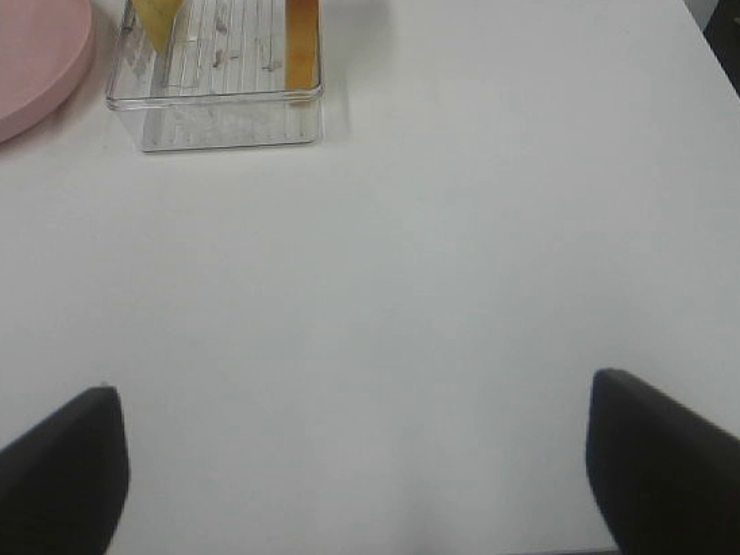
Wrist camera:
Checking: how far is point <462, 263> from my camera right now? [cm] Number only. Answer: 38.9
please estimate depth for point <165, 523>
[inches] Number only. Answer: 12.3
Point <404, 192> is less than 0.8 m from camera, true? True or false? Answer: True.
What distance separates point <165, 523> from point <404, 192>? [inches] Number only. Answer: 8.9
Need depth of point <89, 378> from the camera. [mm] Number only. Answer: 350
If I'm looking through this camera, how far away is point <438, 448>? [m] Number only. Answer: 0.331
